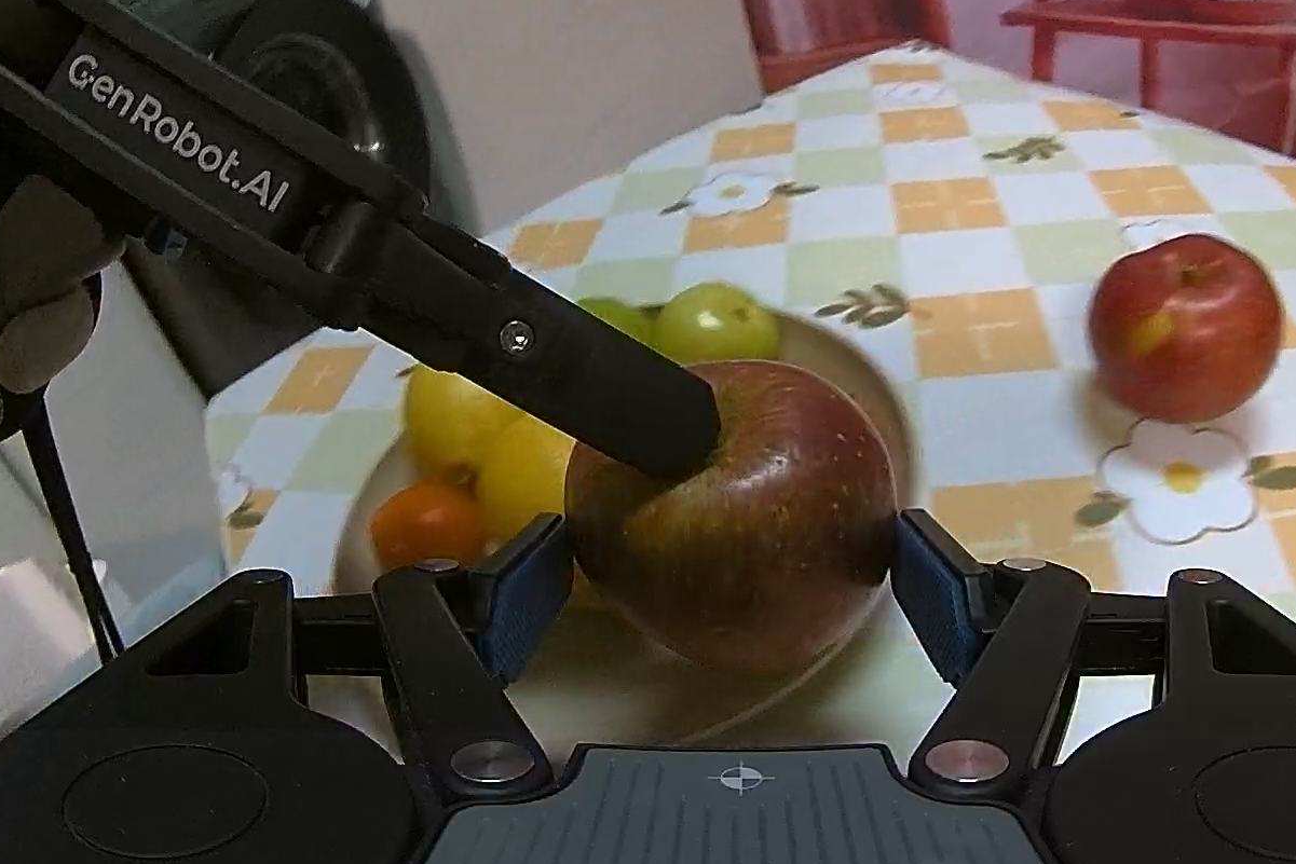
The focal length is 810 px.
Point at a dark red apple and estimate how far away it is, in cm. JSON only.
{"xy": [753, 563], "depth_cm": 12.0}
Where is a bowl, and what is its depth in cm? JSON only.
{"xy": [597, 680], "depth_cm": 21.6}
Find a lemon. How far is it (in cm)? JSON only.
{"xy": [453, 417], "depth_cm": 25.7}
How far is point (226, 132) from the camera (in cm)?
7.7
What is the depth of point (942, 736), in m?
0.060
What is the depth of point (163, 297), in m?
0.791
